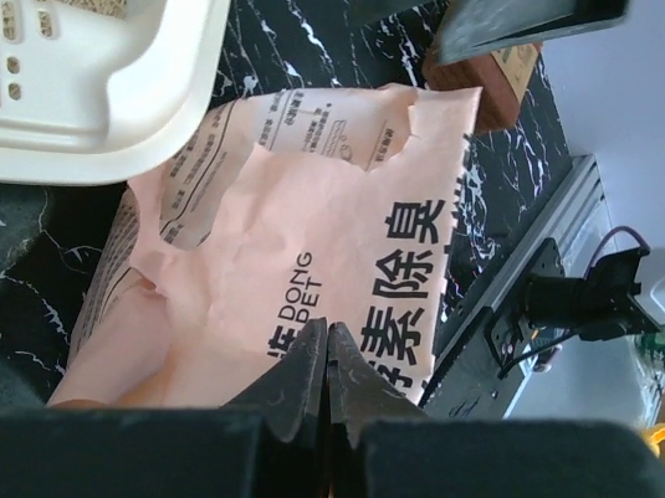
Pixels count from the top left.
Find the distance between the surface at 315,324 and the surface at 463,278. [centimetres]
Approx. 41.3 centimetres.
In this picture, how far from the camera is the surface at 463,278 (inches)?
Approx. 20.6 inches.
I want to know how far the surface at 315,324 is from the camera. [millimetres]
Approx. 136 millimetres.
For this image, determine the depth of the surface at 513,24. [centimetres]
Approx. 20.2 centimetres.
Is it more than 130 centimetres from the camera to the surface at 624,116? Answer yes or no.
No.
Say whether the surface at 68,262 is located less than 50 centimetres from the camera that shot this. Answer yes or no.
Yes.
